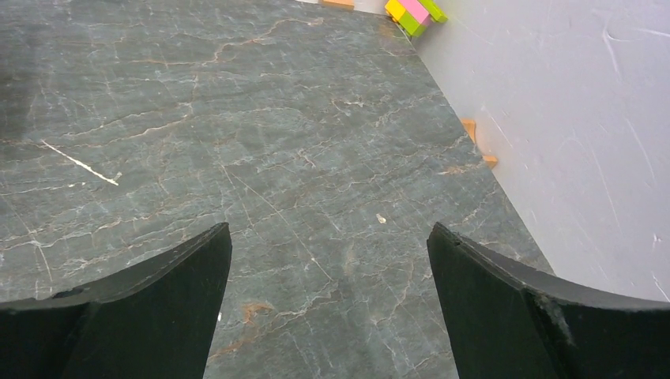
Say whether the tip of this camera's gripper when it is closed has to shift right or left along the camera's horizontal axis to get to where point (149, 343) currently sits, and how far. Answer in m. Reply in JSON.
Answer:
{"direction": "left", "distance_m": 0.043}

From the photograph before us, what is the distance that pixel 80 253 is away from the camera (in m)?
0.207

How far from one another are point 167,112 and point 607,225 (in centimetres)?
39.3

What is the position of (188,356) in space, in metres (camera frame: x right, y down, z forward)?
(-0.044, 0.051, 0.104)

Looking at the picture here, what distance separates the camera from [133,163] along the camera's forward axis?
25.5cm

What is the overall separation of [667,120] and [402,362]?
265 millimetres

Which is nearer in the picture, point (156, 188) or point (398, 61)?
point (156, 188)

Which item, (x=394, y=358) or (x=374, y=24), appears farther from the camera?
(x=374, y=24)

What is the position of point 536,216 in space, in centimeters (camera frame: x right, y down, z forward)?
(21.4, 2.8, 35.8)

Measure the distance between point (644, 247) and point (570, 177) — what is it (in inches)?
3.28

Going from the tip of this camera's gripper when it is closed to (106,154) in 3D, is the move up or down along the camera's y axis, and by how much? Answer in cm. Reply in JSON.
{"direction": "up", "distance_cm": 4.4}

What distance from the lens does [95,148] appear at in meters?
0.254

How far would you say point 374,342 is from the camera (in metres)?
0.219

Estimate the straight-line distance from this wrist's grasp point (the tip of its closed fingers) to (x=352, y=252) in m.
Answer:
0.112

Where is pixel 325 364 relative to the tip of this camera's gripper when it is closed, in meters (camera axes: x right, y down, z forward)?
(-0.003, 0.087, 0.054)

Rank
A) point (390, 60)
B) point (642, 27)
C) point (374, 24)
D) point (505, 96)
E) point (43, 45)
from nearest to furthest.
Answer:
point (642, 27)
point (43, 45)
point (505, 96)
point (390, 60)
point (374, 24)

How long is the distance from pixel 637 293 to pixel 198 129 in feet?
1.263

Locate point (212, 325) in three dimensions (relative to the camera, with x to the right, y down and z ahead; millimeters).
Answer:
(-44, 49, 124)

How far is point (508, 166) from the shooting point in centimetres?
39.9

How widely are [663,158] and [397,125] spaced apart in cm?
21.7

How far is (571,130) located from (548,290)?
0.318 meters

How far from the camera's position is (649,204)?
26.5 cm

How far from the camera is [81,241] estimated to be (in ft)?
0.693

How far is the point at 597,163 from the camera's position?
30.1cm

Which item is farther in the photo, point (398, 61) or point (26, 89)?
point (398, 61)

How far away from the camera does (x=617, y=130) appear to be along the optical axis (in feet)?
0.937

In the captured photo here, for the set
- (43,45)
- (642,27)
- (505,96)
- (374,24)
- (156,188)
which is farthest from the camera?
(374,24)
